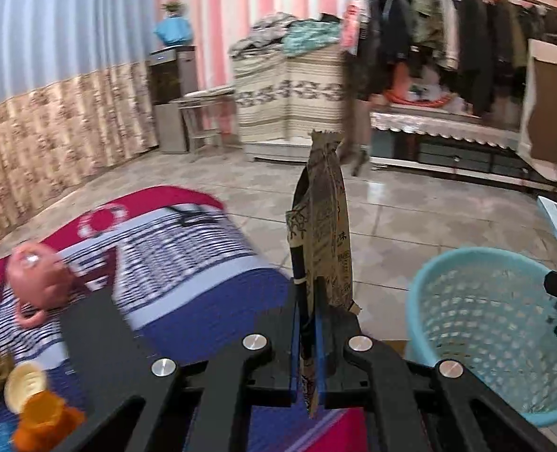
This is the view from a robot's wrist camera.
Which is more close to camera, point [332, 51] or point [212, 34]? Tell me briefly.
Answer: Should be point [332, 51].
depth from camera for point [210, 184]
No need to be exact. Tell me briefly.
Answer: Approximately 6 feet.
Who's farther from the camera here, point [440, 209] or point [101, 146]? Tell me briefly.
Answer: Point [101, 146] is the farther one.
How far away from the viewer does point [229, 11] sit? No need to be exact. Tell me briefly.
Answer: Around 7 feet.
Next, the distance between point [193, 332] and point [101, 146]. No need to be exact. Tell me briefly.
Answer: roughly 9 feet
